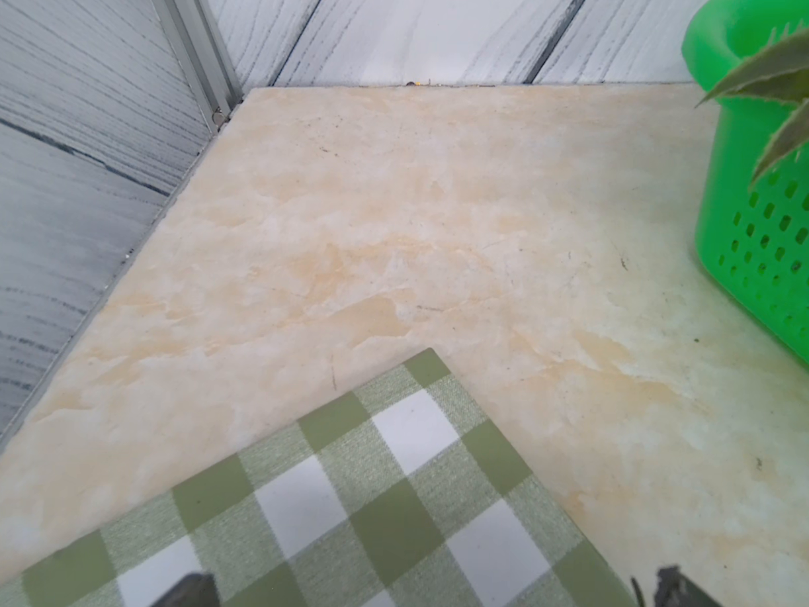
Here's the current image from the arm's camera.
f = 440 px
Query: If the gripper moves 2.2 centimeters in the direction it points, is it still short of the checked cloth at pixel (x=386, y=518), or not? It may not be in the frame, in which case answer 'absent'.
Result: yes
